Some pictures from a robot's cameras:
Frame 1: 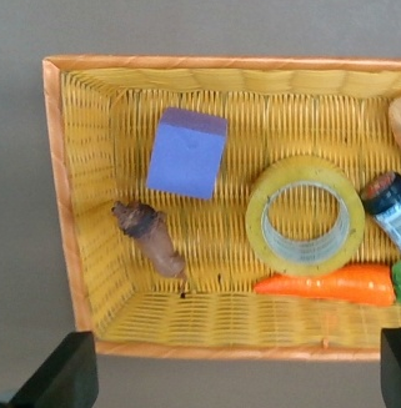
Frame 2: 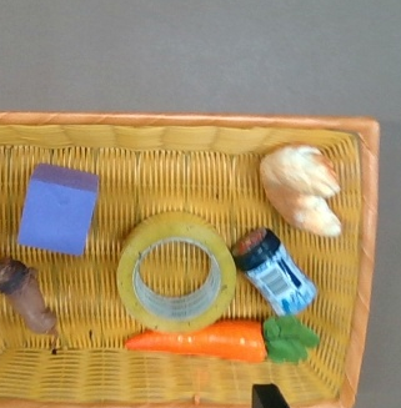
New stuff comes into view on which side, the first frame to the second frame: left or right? right
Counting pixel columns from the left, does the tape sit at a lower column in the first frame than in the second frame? no
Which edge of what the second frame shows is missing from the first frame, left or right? right
